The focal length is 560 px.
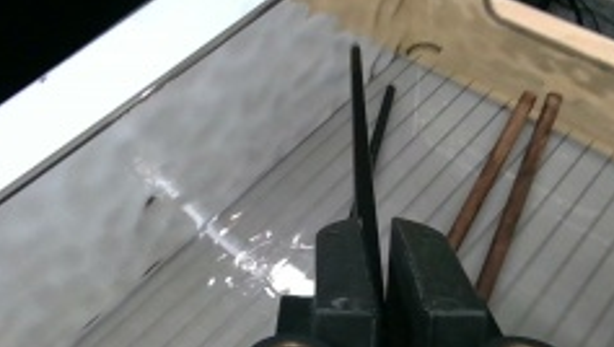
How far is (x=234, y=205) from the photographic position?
23.6cm

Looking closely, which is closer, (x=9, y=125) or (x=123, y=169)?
(x=123, y=169)

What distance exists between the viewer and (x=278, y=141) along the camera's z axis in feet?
0.790

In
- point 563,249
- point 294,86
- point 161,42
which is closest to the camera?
point 563,249

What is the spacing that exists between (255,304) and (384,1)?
0.474 feet

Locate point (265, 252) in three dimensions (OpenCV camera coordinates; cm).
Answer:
(-1.6, 3.1, 22.0)

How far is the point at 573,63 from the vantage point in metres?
0.239

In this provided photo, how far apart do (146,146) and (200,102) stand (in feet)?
0.081

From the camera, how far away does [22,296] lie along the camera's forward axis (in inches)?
7.07

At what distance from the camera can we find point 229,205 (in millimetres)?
236

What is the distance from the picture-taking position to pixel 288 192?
237 millimetres

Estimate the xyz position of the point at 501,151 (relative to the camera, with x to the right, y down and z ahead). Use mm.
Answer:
(81, -9, 233)

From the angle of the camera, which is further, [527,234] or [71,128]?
[71,128]

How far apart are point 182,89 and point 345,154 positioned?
0.274 feet

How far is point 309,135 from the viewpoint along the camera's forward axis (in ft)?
0.837

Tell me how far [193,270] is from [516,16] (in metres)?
0.176

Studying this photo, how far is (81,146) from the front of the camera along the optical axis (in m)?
0.171

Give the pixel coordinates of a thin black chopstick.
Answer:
(358, 159)
